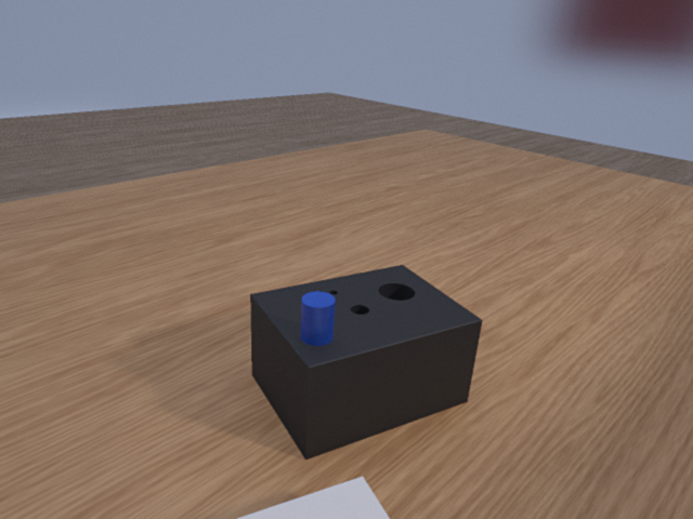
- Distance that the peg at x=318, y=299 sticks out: 2.6 cm
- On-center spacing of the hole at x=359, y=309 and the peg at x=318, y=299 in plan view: 4.5 cm
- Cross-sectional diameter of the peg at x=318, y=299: 1.9 cm
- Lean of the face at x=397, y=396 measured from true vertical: 0 deg
